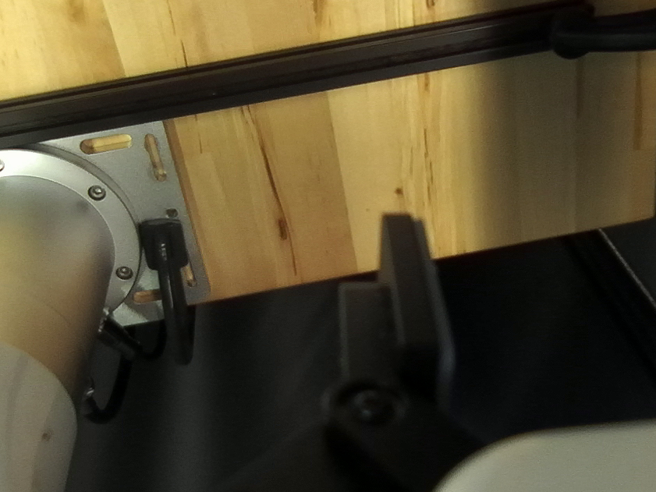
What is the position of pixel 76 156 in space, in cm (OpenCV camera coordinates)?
(-14.1, -5.0, 46.4)

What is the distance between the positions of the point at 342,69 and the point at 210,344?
1.222 ft

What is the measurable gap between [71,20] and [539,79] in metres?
0.26

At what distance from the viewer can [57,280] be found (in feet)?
1.27

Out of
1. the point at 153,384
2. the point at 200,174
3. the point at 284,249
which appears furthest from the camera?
the point at 153,384

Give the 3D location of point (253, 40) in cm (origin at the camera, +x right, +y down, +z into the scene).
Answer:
(-4.0, -11.0, 44.4)

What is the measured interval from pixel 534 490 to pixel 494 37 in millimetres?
403

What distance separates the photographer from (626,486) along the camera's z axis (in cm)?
7.3

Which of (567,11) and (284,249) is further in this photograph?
(284,249)

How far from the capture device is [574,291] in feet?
2.56

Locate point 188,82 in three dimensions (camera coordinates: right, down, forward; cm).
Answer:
(-7.5, -8.8, 44.6)

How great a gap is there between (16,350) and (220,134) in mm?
180

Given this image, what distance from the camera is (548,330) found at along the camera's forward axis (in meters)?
0.75

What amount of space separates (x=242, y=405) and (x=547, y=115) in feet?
1.19

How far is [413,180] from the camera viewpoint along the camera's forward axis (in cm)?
49.2

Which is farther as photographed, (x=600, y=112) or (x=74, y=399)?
(x=600, y=112)

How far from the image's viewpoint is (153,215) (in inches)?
19.29

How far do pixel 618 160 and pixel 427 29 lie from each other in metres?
0.15

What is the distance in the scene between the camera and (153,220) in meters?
0.49

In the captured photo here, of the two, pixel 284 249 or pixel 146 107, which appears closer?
pixel 146 107

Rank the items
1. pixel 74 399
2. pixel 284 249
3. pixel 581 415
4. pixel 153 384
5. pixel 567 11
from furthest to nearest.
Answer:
pixel 153 384
pixel 581 415
pixel 284 249
pixel 567 11
pixel 74 399

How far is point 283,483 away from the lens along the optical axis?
0.10 m

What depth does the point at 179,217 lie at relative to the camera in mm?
492
